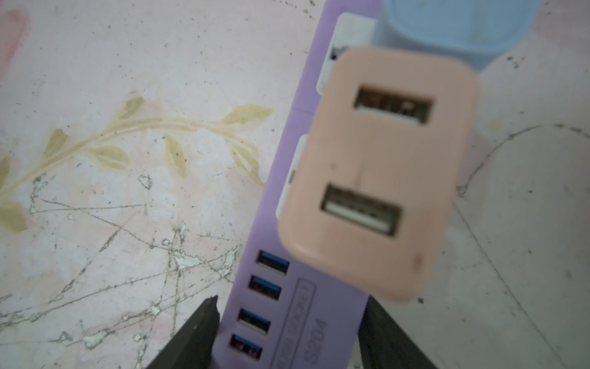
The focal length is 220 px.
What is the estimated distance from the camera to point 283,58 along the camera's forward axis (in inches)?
5.03

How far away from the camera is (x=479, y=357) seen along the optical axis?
0.342 feet

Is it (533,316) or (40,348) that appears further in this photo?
(40,348)

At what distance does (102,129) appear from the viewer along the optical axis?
0.14m

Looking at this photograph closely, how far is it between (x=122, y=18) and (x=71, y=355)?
0.20 metres

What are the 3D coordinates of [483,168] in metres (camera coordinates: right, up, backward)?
(0.092, 0.007, -0.111)

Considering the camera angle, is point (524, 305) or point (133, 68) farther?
point (133, 68)

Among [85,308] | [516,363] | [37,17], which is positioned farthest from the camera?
[37,17]

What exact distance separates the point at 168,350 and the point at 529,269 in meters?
0.15

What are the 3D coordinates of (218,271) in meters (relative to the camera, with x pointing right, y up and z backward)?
(-0.043, -0.045, -0.120)

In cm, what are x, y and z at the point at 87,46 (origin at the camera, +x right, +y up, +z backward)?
(-14.4, 8.9, -14.4)

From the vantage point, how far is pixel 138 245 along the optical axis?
0.13m

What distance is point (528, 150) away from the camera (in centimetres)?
11.0

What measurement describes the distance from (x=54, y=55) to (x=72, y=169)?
0.08 meters

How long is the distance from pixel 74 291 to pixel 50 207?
54 millimetres

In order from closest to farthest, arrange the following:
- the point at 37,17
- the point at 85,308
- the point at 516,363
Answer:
the point at 516,363 → the point at 85,308 → the point at 37,17

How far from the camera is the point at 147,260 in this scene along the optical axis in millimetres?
125

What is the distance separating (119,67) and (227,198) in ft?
0.37

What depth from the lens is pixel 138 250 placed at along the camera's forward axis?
0.413 ft

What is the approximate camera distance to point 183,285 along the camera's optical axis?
121 mm

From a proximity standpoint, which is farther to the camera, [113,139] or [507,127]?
[113,139]

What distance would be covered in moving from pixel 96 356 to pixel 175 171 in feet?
0.36

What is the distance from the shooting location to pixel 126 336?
0.399 ft
